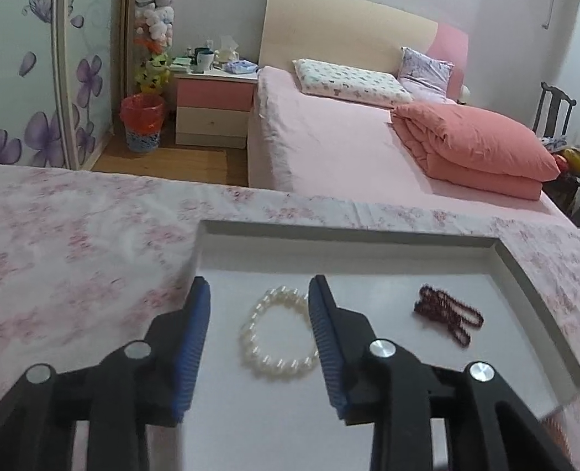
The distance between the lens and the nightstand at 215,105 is 178.1 cm.
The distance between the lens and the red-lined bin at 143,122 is 167.5 cm.
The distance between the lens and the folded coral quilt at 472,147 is 110.4 cm.
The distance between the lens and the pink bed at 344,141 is 130.5 cm.
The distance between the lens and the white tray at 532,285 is 28.4 cm.
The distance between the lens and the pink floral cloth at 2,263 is 21.7 cm.
